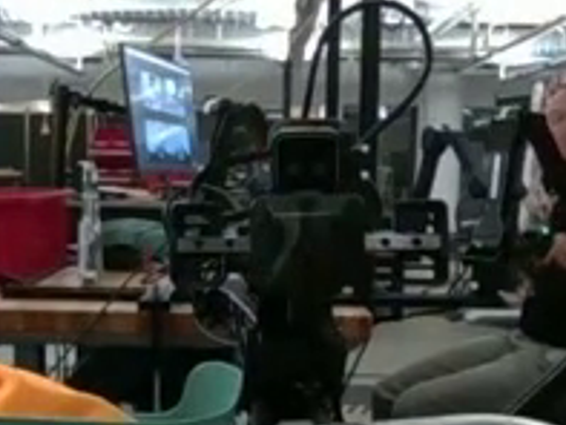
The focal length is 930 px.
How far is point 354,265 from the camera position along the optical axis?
0.581m

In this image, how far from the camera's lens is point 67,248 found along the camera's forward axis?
2.363 metres

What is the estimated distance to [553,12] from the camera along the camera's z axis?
5578 mm

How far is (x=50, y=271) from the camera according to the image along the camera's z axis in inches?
88.45

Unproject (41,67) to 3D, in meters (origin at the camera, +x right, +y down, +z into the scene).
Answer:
(-1.488, -0.878, 5.776)

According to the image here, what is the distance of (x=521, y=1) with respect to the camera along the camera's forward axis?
220.79 inches

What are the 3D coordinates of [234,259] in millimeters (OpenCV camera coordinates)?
(-33, 33, 620)

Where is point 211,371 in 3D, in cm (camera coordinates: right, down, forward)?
(-5.6, 12.3, 70.8)

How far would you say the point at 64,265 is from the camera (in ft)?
7.647

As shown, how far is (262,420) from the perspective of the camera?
0.760m

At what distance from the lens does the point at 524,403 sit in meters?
0.765

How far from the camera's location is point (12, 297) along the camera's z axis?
6.581 feet
